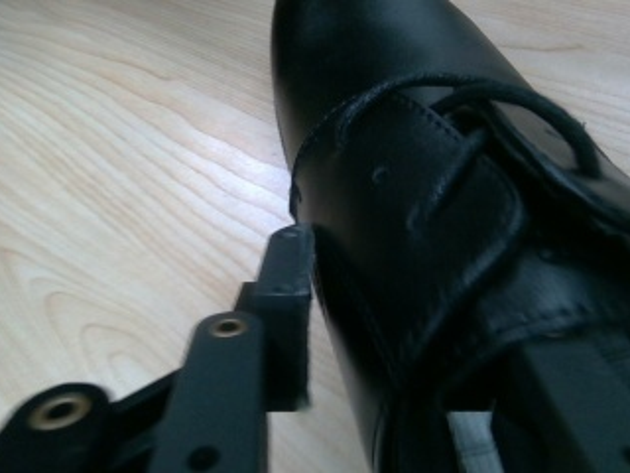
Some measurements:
Give me the range from the camera to pixel (x=166, y=168). Around 22.3 cm.
What distance separates pixel (x=168, y=105) from the camera? Around 23.8 cm.
Length of the straight line joining pixel (x=168, y=105) and pixel (x=42, y=213)? Around 9.0 cm.
Pixel (x=251, y=369) is it farther from camera than pixel (x=42, y=213)? Return a boolean. False
Need depth of pixel (x=182, y=123) from the camera. Around 23.1 cm.
Can you tell how far pixel (x=71, y=221) is from the camera? Around 22.7 cm.
